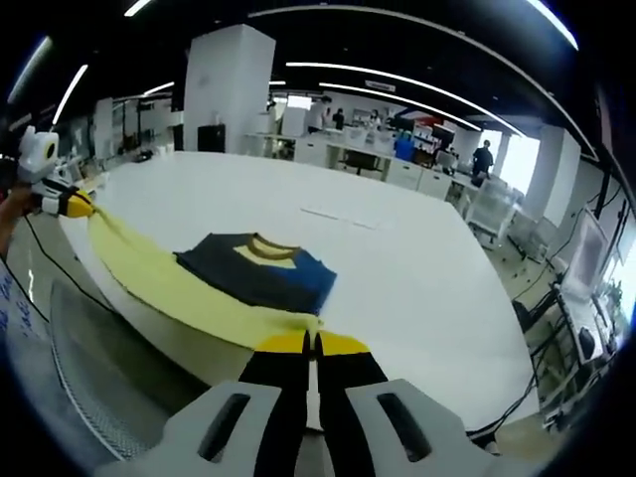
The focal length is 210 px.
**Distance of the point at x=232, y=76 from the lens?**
204.9 cm

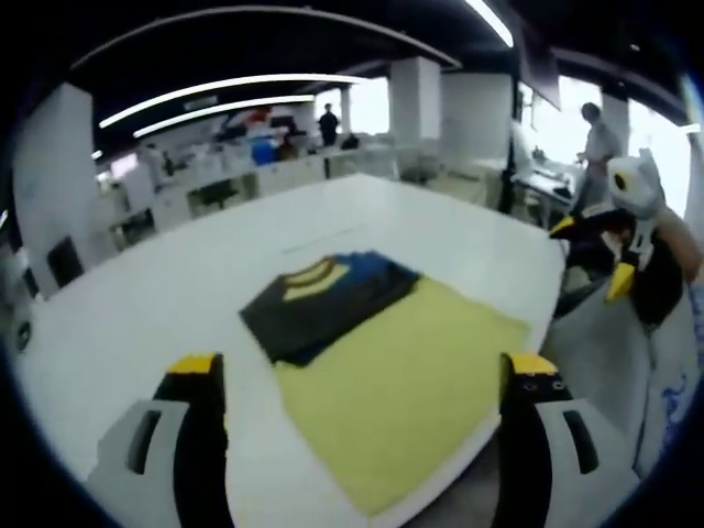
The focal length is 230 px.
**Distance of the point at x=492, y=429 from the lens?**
19.5 cm

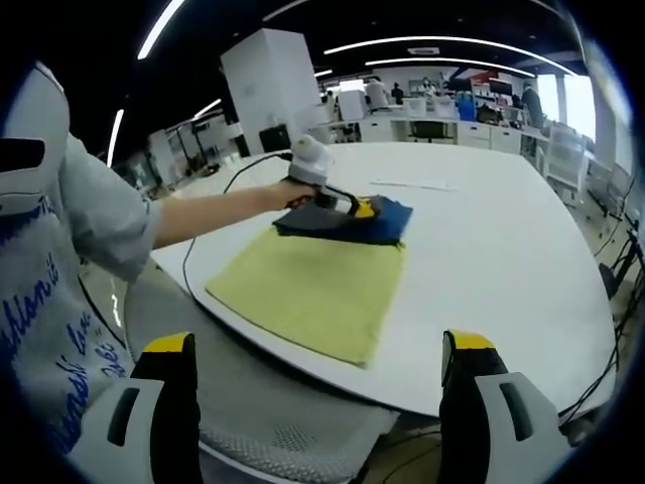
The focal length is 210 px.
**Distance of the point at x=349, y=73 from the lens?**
511.1 cm

